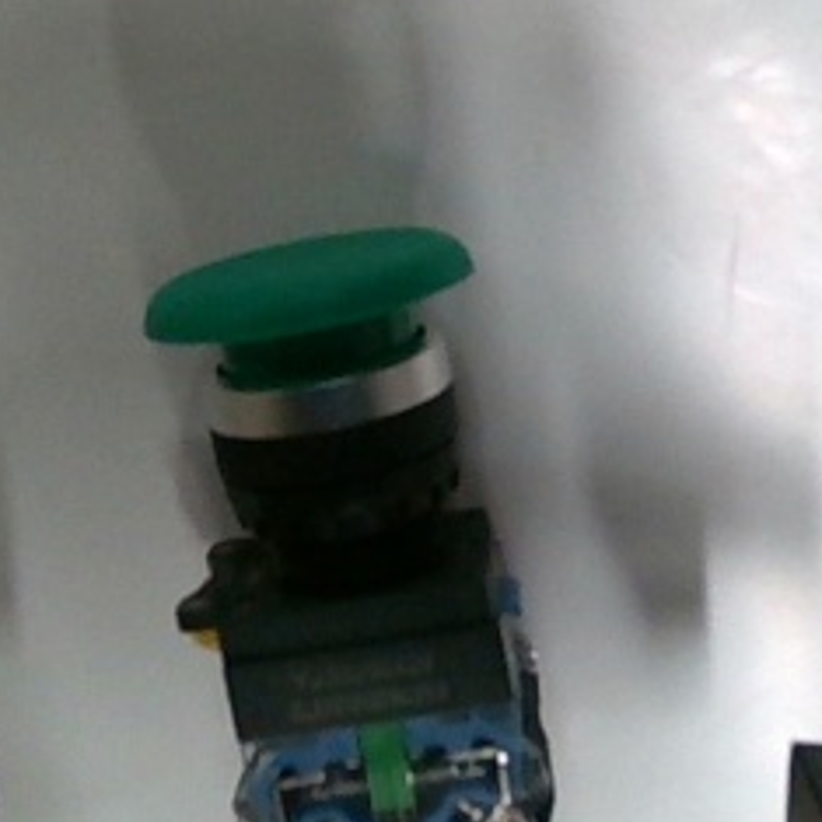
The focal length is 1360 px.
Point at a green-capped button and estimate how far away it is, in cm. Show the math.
Pixel: (316, 309)
Edge pixels: (154, 339), (460, 281)
Size in the image = √((460 − 154)² + (339 − 281)²) = 311 px
True size ≈ 3.8 cm
Depth = focal length × true size / size in the image = 1360 × 3.8 / 311 = 16.6 cm
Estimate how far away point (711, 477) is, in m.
0.205
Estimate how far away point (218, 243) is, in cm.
19.8
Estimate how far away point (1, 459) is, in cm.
20.3
